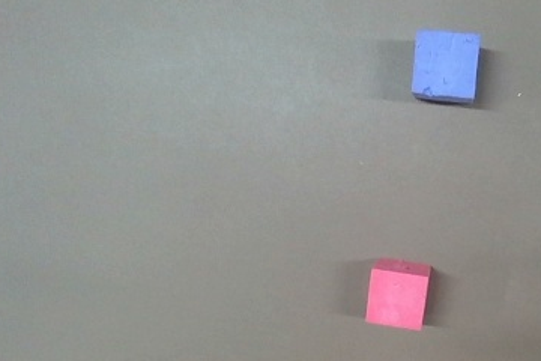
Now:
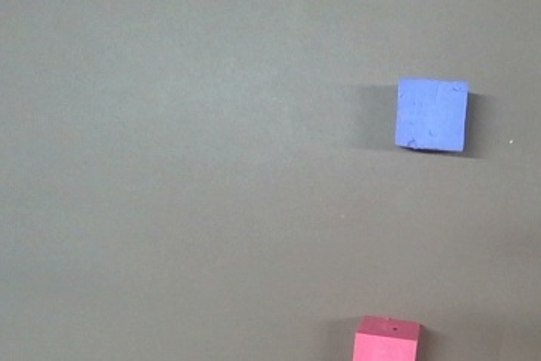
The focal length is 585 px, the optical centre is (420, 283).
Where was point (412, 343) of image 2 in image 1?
[424, 280]
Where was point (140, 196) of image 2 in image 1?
[173, 141]
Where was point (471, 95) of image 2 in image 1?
[482, 49]
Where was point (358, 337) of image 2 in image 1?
[374, 272]
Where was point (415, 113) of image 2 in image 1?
[431, 62]
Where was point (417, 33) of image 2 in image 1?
out of view
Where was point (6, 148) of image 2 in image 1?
[51, 95]
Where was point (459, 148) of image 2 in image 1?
[470, 96]
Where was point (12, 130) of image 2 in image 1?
[57, 78]
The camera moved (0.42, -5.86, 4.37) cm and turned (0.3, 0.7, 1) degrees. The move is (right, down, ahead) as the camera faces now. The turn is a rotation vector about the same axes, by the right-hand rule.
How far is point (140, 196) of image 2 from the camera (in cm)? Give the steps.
In image 1: (173, 141)
Lens distortion: small
With the camera's turn undone = (173, 141) rotated by (-0.3, -0.7, -1) degrees = (162, 148)
Disparity in y = 148 - 196 = -48 px
Pixels from centre = 148 - 283 = -135 px
Depth = (focal length * move down - pixels from centre * move ahead) / disparity = (585 * (-5.86) - (-135) * 4.37) / (-48) = (-3428.1 - (-589.95)) / (-48) = -2838.15 / (-48) = 59.1 cm
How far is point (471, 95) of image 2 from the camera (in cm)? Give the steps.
In image 1: (482, 49)
Lens distortion: small
With the camera's turn undone = (482, 49) rotated by (-0.3, -0.7, -1) degrees = (471, 52)
Disparity in y = 52 - 95 = -43 px
Pixels from centre = 52 - 283 = -231 px
Depth = (focal length * move down - pixels from centre * move ahead) / disparity = (585 * (-5.86) - (-231) * 4.37) / (-43) = (-3428.1 - (-1009.47)) / (-43) = -2418.63 / (-43) = 56.2 cm
